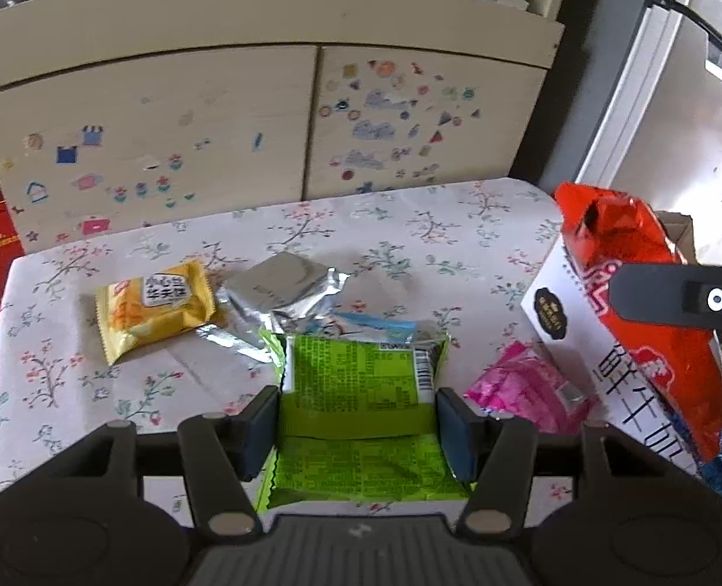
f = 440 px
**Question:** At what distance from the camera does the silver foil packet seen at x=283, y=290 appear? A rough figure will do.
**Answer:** About 0.27 m.

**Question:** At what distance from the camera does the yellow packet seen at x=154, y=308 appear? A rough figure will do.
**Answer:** About 0.26 m.

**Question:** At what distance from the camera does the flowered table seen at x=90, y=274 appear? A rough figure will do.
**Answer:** About 0.29 m.

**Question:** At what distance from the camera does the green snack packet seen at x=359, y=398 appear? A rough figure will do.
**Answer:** About 0.14 m.

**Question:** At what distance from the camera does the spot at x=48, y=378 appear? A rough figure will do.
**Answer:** About 0.22 m.

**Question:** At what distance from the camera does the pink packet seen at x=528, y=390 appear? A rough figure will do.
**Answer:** About 0.22 m.

